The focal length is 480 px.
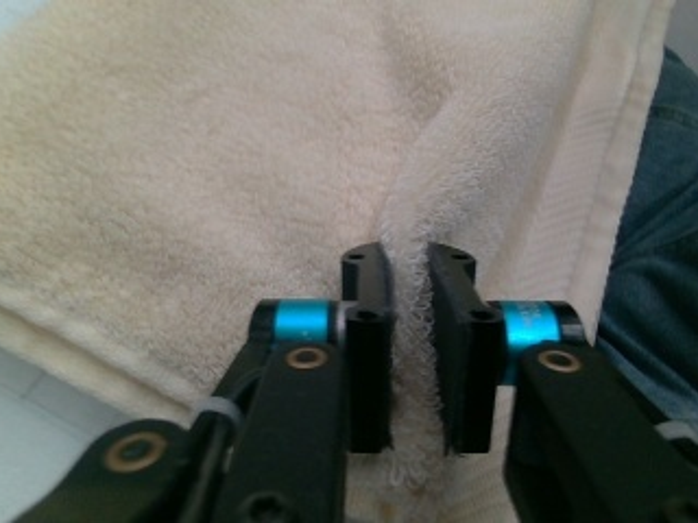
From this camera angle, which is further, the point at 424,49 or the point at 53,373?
the point at 424,49

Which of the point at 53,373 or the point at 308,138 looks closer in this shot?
the point at 53,373

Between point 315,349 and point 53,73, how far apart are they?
128 millimetres

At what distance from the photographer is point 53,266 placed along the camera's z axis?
4.10 inches

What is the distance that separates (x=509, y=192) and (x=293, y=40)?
100 mm

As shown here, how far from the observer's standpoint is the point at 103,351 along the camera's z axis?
3.82 inches

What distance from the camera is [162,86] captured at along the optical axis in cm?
15.4

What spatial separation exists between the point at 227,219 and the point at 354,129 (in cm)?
5.9

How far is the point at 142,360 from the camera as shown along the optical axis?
97 millimetres

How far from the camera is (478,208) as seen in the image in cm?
12.8

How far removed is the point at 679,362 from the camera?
0.208m

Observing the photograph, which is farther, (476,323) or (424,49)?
(424,49)

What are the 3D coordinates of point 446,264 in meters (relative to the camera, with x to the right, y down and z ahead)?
(0.020, 0.001, 0.096)

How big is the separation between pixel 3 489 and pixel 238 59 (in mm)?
143

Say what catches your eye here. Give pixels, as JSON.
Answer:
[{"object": "flat woven band", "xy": [592, 197]}]

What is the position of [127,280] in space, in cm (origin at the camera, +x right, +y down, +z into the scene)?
(-5.0, 0.4, 10.8)

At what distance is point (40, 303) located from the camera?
3.91 inches

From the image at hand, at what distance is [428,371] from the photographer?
3.72 inches
